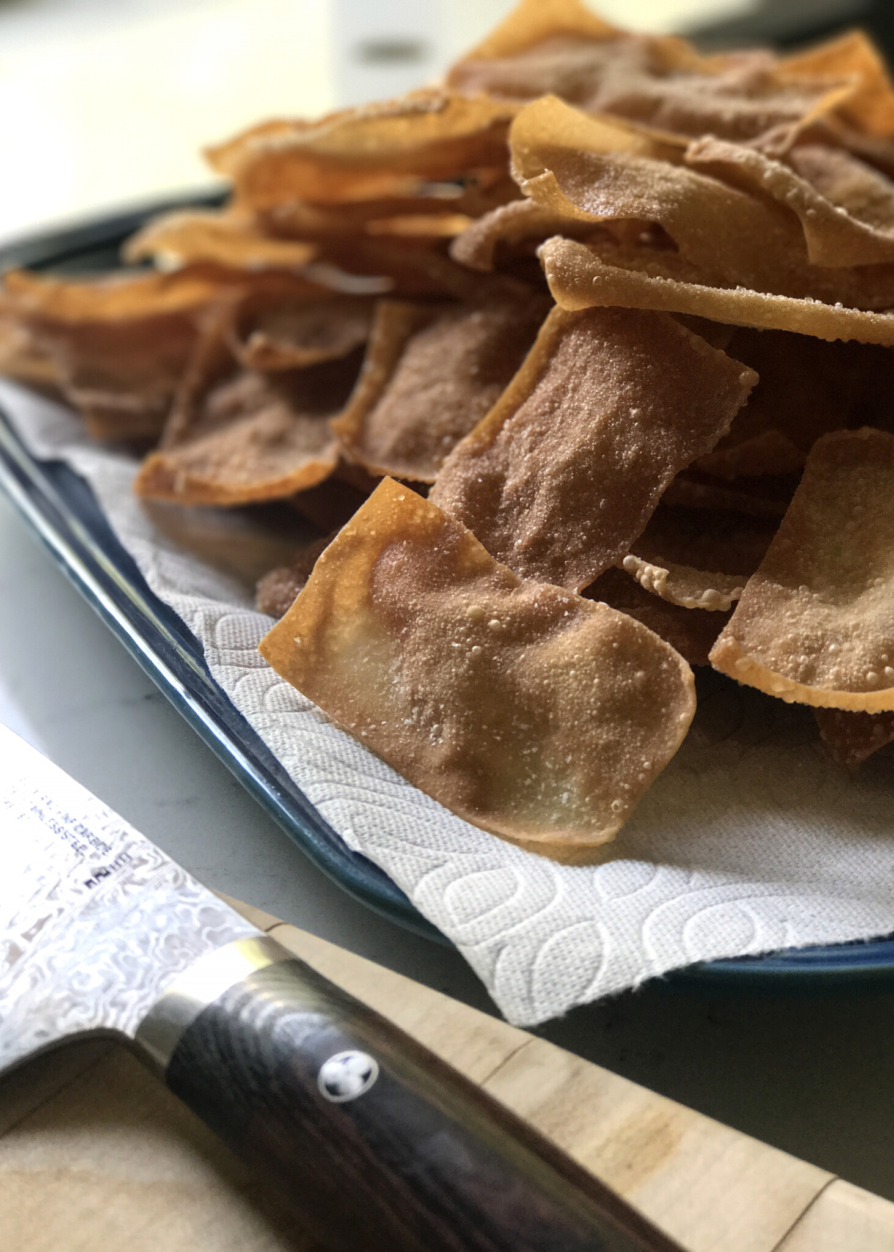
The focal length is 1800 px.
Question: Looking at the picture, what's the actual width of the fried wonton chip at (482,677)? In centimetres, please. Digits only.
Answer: 4.2

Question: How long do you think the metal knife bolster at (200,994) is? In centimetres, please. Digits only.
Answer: 2.7

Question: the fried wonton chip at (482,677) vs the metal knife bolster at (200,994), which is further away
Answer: fried wonton chip

